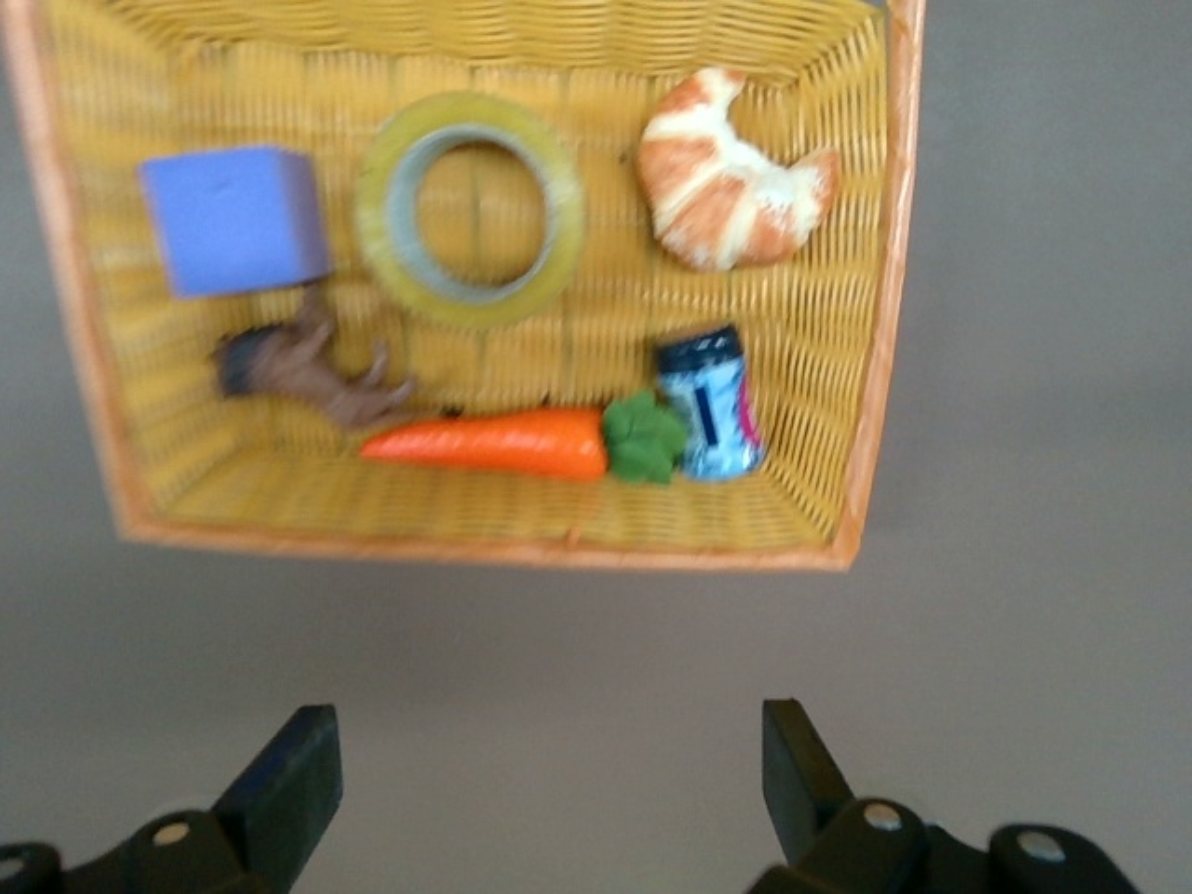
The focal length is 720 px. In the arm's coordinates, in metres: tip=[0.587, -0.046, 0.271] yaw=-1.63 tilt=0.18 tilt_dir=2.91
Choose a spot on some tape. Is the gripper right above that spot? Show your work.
Tape: pixel (423, 131)
Going straight down, the gripper lands at: (589, 429)
Gap right in the picture ~ -0.075 m
Gap up in the picture ~ 0.152 m
Picture right, in the arm's axes = (cos(yaw), sin(yaw)) = (cos(-1.63), sin(-1.63)) = (-0.059, -0.998)
Picture up, in the arm's axes = (-sin(yaw), cos(yaw)) = (0.998, -0.059)
Move = gap right * picture right + gap up * picture up = -0.075 * (-0.059, -0.998) + 0.152 * (0.998, -0.059) = (0.156, 0.066) m
Goal = tip + move = (0.587, -0.046) + (0.156, 0.066) = (0.743, 0.020) m
Length of the move = sqrt(0.156**2 + 0.066**2) = 0.169 m
Lined up (within 0.02 m)? 0.169 >= 0.02, so no
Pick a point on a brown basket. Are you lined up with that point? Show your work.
Brown basket: pixel (125, 82)
Going straight down, the gripper lands at: (589, 429)
Gap right in the picture ~ -0.219 m
Gap up in the picture ~ 0.176 m
Picture right, in the arm's axes = (cos(yaw), sin(yaw)) = (cos(-1.63), sin(-1.63)) = (-0.059, -0.998)
Picture up, in the arm's axes = (-sin(yaw), cos(yaw)) = (0.998, -0.059)
Move = gap right * picture right + gap up * picture up = -0.219 * (-0.059, -0.998) + 0.176 * (0.998, -0.059) = (0.189, 0.208) m
Goal = tip + move = (0.587, -0.046) + (0.189, 0.208) = (0.776, 0.162) m
Length of the move = sqrt(0.189**2 + 0.208**2) = 0.281 m
Lined up (within 0.02 m)? 0.281 >= 0.02, so no
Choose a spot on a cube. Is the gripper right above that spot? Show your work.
Cube: pixel (237, 222)
Going straight down, the gripper lands at: (589, 429)
Gap right in the picture ~ -0.160 m
Gap up in the picture ~ 0.112 m
Picture right, in the arm's axes = (cos(yaw), sin(yaw)) = (cos(-1.63), sin(-1.63)) = (-0.059, -0.998)
Picture up, in the arm's axes = (-sin(yaw), cos(yaw)) = (0.998, -0.059)
Move = gap right * picture right + gap up * picture up = -0.160 * (-0.059, -0.998) + 0.112 * (0.998, -0.059) = (0.121, 0.153) m
Goal = tip + move = (0.587, -0.046) + (0.121, 0.153) = (0.708, 0.107) m
Length of the move = sqrt(0.121**2 + 0.153**2) = 0.195 m
Lined up (within 0.02 m)? 0.195 >= 0.02, so no
